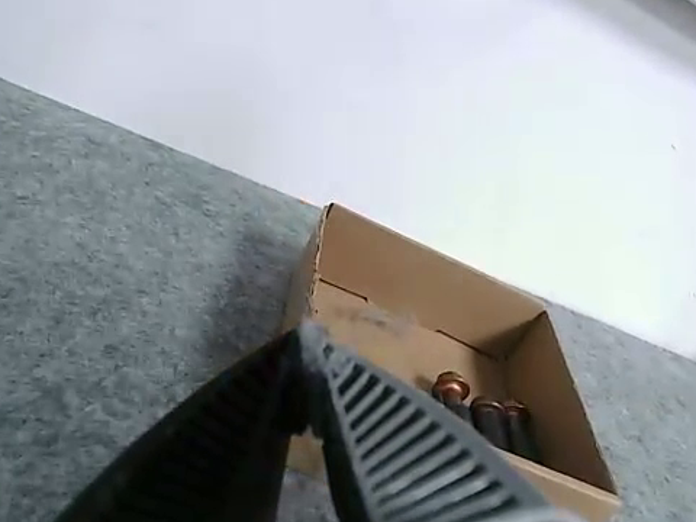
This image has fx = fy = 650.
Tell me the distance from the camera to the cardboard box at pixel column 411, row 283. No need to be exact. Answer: 0.40 meters
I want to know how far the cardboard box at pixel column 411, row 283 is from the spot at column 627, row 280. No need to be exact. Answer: 0.24 meters
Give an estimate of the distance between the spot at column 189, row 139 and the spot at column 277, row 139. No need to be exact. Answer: 0.06 meters
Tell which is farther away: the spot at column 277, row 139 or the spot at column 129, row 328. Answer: the spot at column 277, row 139
